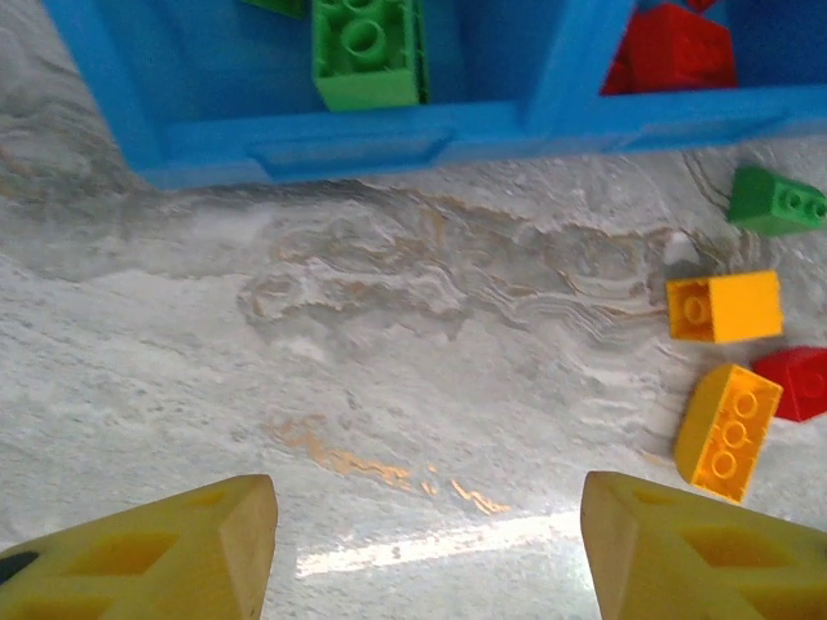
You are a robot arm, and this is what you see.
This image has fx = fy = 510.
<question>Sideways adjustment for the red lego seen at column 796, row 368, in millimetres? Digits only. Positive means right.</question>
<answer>192</answer>
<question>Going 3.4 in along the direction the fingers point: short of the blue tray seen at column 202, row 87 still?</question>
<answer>yes</answer>
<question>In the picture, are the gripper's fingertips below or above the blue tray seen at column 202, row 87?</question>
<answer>below</answer>
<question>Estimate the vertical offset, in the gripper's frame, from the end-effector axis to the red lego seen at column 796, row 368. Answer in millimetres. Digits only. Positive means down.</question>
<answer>67</answer>
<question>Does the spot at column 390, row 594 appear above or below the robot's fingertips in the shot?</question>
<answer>below</answer>
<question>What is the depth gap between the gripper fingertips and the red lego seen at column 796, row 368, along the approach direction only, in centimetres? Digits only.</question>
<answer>15.4</answer>
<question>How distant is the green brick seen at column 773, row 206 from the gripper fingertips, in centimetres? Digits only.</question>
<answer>24.9</answer>
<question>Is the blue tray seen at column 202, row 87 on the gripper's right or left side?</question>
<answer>left</answer>
